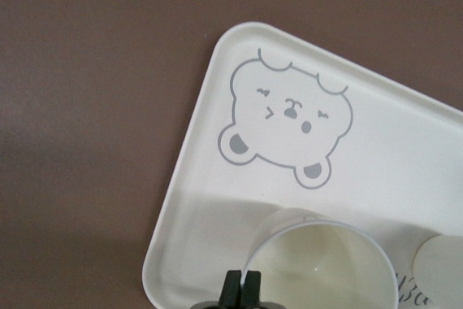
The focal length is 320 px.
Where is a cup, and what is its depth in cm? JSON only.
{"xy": [322, 267], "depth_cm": 22.8}
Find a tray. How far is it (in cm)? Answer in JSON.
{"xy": [296, 127], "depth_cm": 24.6}
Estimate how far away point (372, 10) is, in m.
0.260
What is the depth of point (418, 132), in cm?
26.8
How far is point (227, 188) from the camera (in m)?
0.235
